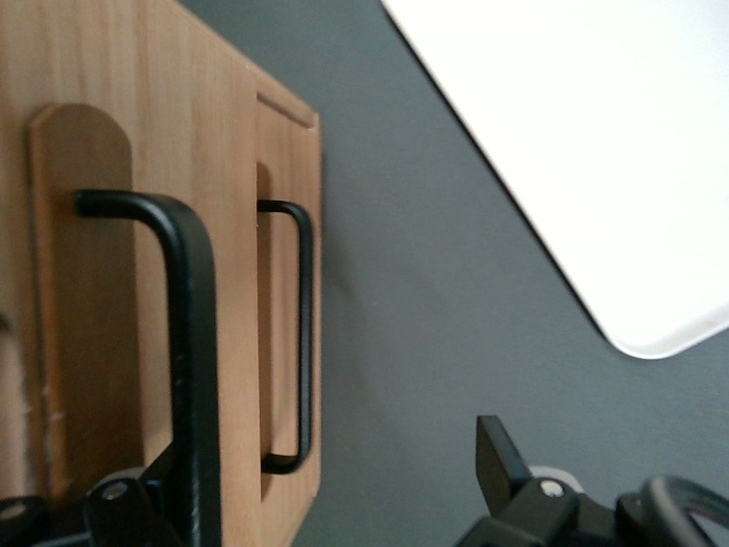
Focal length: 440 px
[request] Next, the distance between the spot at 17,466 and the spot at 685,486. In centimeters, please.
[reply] 17.1
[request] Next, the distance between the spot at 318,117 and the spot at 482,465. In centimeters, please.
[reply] 31.6
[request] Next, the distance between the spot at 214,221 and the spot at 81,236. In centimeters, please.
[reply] 7.4
